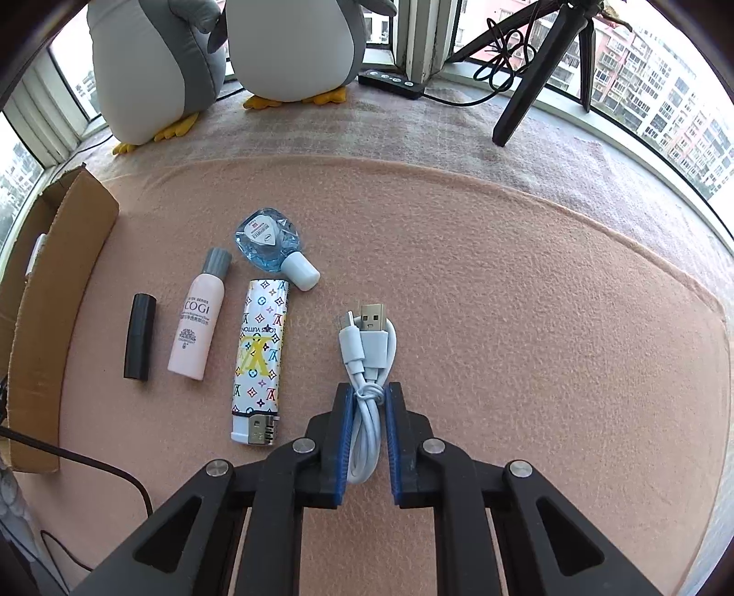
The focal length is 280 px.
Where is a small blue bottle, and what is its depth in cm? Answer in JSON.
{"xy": [269, 240], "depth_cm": 13.5}
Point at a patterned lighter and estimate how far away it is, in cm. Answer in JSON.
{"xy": [266, 303], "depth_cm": 13.1}
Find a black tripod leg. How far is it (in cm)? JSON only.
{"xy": [508, 123], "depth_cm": 16.9}
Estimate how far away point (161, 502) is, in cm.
10.6
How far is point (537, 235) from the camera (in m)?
0.156
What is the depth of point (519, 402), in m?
0.126
